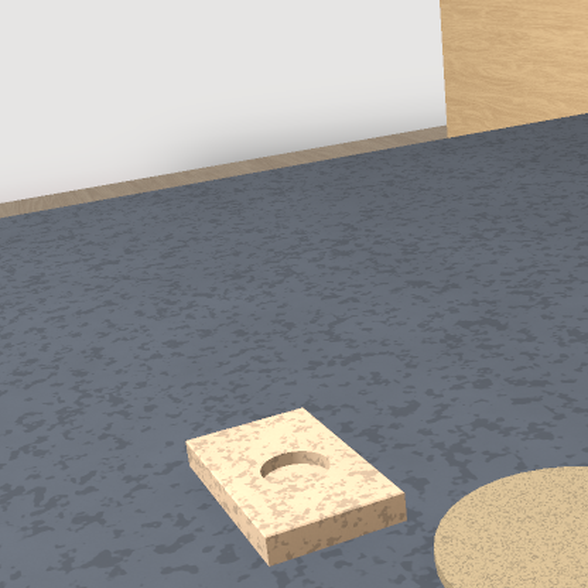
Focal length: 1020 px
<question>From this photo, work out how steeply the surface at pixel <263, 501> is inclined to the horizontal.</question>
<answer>0°</answer>
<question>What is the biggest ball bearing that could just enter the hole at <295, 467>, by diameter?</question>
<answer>2.4 cm</answer>
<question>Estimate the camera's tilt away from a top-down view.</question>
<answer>72°</answer>
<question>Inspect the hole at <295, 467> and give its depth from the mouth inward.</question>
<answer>0.5 cm</answer>
